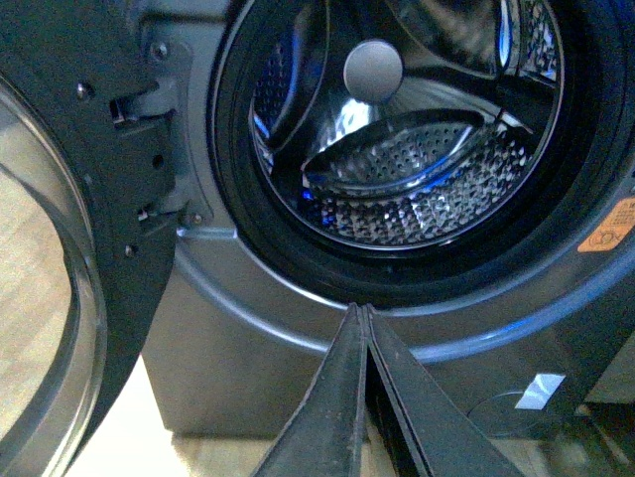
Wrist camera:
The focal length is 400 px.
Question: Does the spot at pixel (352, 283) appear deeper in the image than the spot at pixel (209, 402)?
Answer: No

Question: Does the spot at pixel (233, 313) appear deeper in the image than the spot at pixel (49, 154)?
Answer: Yes

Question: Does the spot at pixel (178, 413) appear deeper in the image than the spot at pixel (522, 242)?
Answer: Yes

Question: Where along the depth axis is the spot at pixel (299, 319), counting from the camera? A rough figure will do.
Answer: Its depth is about 45cm.

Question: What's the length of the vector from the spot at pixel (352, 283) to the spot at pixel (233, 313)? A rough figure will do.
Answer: Approximately 13cm.

